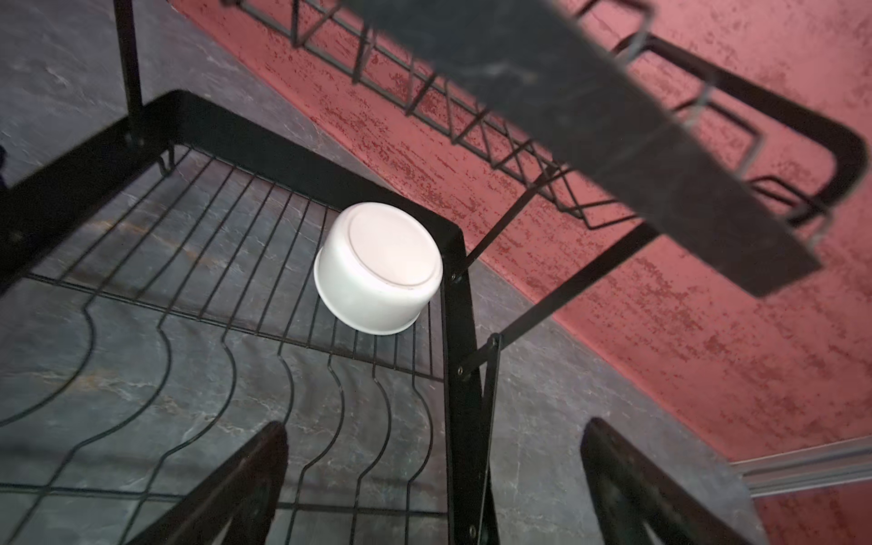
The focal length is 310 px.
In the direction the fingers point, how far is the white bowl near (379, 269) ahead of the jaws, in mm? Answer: About 147 millimetres
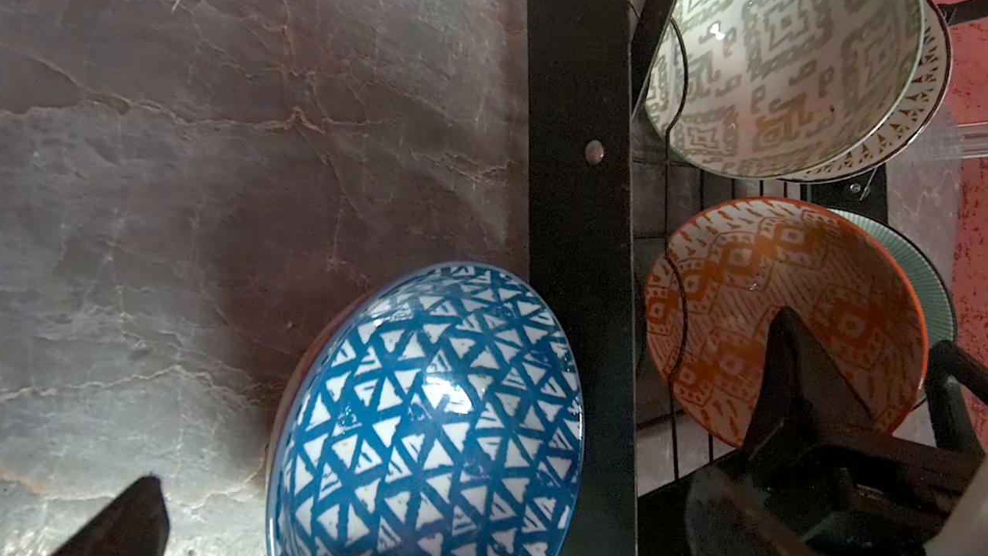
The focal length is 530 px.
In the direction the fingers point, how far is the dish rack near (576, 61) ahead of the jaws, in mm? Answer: About 149 millimetres
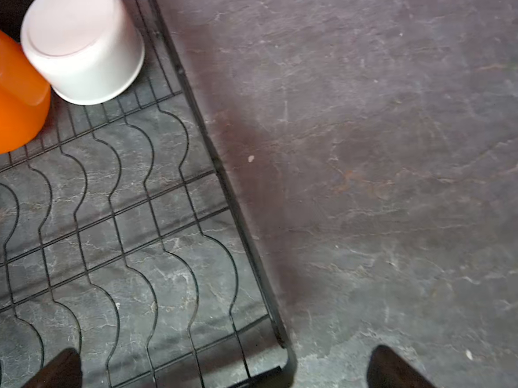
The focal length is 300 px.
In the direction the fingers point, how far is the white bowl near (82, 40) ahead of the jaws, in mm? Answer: About 234 millimetres
